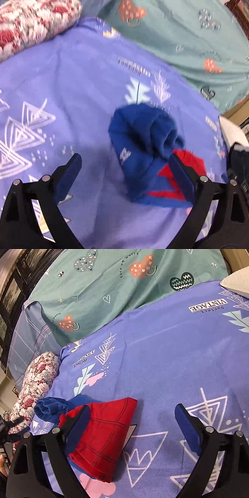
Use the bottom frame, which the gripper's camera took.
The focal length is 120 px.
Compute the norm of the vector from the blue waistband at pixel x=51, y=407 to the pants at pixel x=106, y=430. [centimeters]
18.3 centimeters
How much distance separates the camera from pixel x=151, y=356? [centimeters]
30.1 centimeters
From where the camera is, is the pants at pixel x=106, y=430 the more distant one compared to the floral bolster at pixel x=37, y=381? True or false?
false
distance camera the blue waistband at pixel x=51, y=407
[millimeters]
258 millimeters
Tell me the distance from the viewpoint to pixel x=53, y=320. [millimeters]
668 millimeters
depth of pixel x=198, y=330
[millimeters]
263 millimeters
